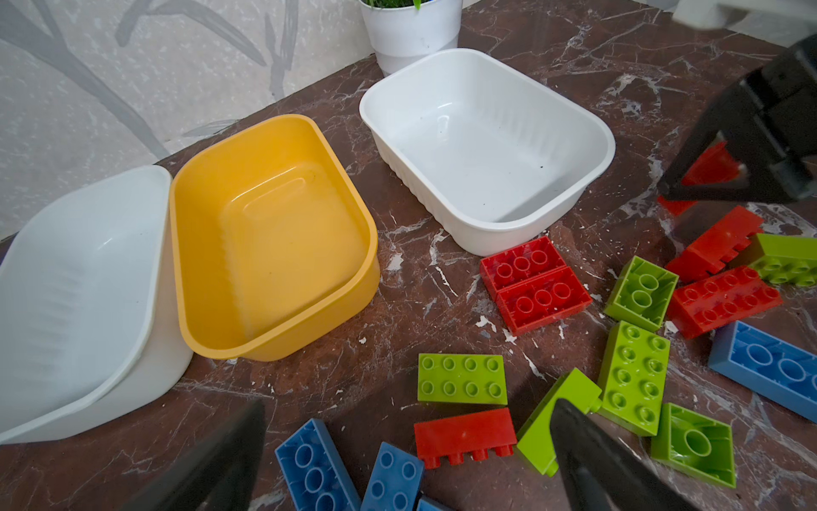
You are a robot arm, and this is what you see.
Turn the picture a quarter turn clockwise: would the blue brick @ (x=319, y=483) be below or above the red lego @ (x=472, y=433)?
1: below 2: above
2
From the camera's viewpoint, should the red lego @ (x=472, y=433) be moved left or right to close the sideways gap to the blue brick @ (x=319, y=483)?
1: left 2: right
1
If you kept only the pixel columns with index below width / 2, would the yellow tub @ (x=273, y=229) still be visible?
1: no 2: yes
2
